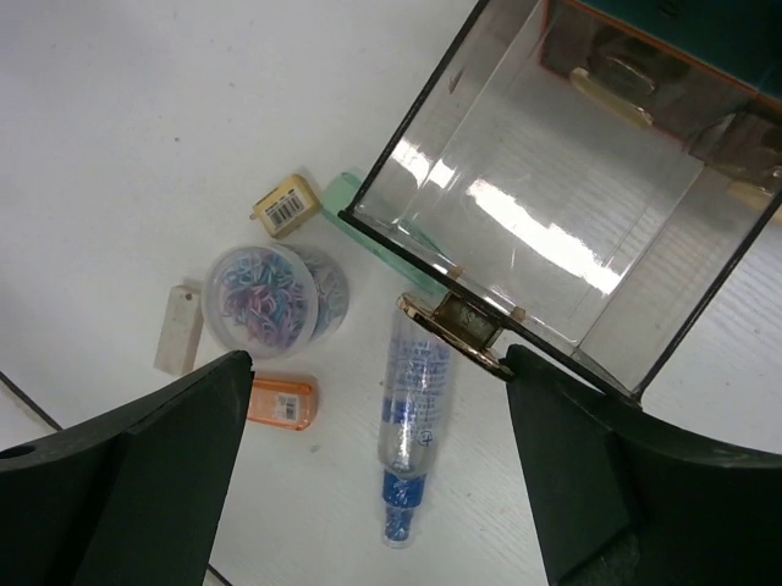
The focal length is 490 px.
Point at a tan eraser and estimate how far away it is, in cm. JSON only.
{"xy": [285, 205], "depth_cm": 26.7}
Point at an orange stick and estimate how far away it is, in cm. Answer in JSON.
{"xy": [284, 403], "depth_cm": 27.8}
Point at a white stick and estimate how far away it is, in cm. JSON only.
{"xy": [180, 330], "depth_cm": 29.3}
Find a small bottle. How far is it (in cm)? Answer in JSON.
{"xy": [413, 409], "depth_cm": 24.5}
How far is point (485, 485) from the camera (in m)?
0.268
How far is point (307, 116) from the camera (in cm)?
27.3
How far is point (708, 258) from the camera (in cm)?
23.3
